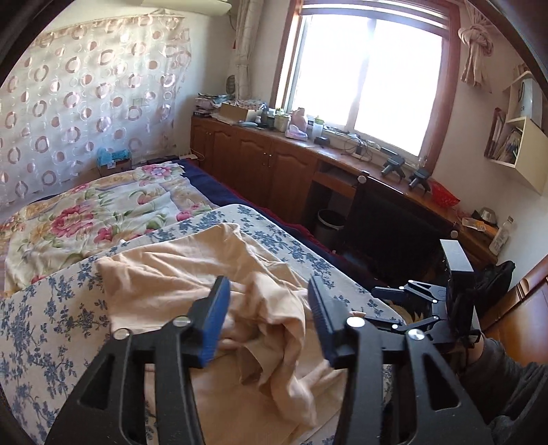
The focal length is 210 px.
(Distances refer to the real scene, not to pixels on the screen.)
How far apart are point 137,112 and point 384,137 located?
2037 mm

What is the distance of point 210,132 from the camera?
5.710 feet

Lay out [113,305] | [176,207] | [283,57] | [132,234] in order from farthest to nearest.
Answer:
1. [283,57]
2. [176,207]
3. [132,234]
4. [113,305]

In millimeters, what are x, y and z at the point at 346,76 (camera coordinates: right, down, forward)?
(603, -1207, 1259)

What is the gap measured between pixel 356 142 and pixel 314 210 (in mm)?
589

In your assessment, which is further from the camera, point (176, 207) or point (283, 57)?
point (283, 57)

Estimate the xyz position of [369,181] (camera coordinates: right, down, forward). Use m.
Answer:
(0.365, -0.176, 0.696)

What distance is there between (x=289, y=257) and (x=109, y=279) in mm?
304

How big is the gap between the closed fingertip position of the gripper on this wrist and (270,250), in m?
0.262

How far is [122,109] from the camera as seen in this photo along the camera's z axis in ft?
4.085

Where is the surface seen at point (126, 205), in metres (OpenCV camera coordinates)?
(-0.663, -0.114, 0.818)

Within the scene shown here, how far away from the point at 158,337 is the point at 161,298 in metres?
0.211

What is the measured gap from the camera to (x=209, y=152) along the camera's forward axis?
6.057 ft

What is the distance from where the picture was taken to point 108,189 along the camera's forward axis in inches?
35.09

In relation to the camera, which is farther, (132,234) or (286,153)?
(286,153)

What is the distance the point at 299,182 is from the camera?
1.395 meters

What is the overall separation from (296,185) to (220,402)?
1360mm

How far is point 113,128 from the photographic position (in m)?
1.281

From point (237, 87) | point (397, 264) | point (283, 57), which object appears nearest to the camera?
point (397, 264)

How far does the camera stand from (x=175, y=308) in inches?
9.40

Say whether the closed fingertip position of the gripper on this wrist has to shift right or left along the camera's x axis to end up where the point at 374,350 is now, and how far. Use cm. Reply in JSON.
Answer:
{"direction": "right", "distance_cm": 3.6}

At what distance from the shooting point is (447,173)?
101.9cm

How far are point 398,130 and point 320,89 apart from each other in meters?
0.730

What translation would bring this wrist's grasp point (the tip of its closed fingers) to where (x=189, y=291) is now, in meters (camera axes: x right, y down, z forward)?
(-0.106, 0.047, 0.131)

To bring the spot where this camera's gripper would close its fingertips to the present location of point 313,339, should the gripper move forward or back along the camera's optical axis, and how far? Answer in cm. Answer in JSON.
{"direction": "forward", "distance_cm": 10.9}

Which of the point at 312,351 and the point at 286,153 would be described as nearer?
the point at 312,351

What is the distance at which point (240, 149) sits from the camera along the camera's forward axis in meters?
1.606
